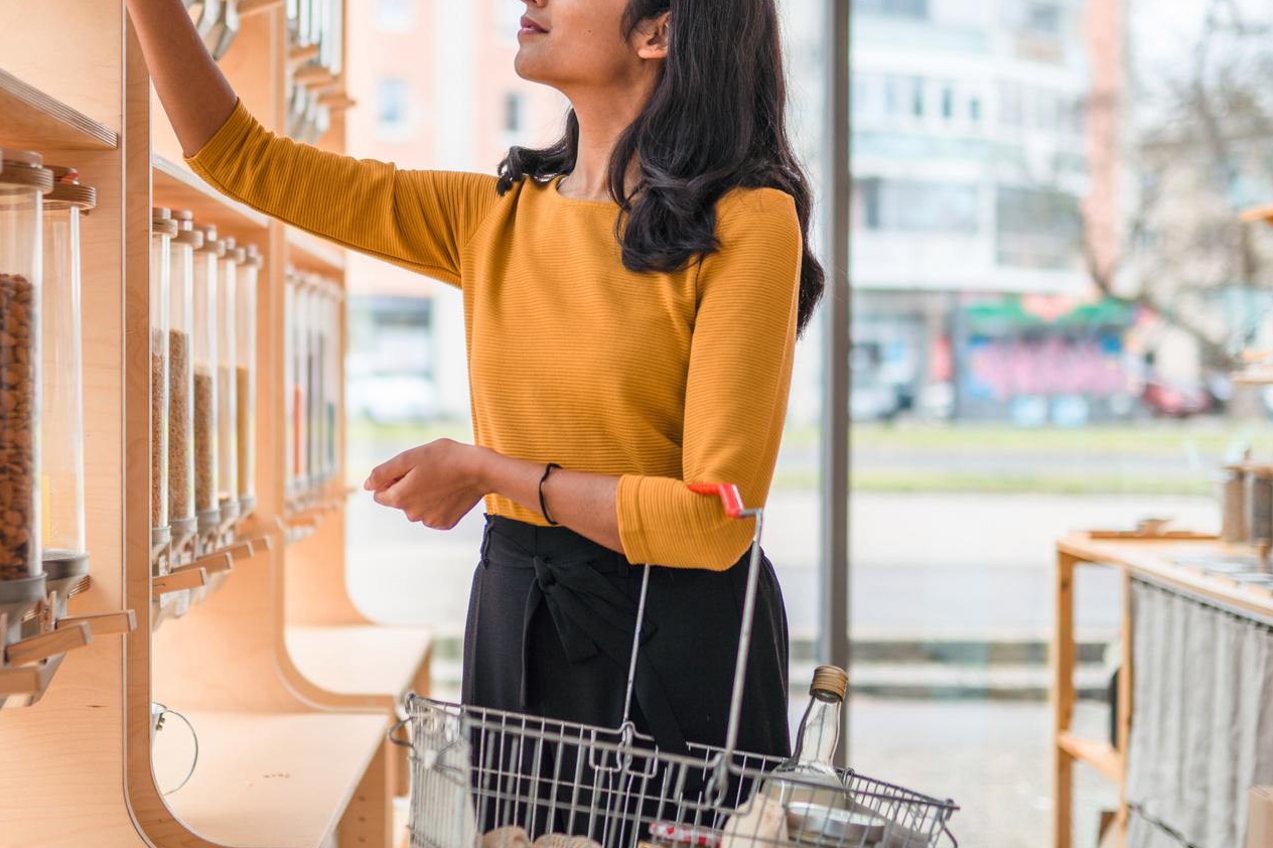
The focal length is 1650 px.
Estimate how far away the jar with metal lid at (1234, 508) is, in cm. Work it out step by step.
Opposite edges: (1234, 464), (1234, 543)
Physical span: about 16.0 cm
Span in pixels = 543 - 464 = 79 px
Depth = focal length * physical span / span in pixels = 1650 * 16.0 / 79 = 334.2 cm
